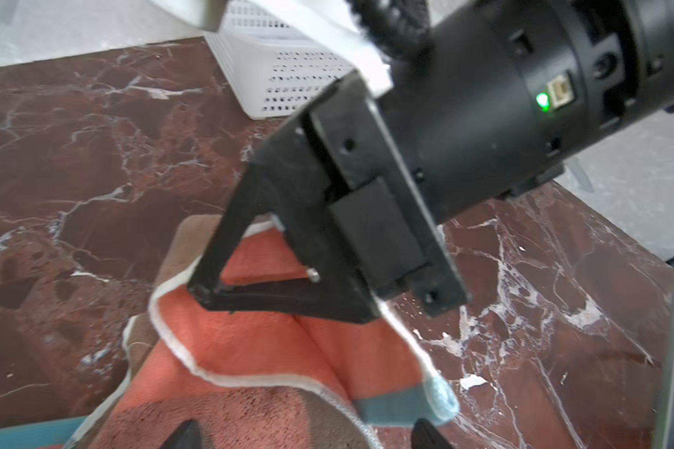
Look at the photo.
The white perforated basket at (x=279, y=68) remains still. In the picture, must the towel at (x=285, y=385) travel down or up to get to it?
up
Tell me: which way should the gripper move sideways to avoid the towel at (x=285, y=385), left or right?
right
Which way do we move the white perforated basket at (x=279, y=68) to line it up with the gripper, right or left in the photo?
right
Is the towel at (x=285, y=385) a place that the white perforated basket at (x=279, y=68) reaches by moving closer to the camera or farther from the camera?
closer
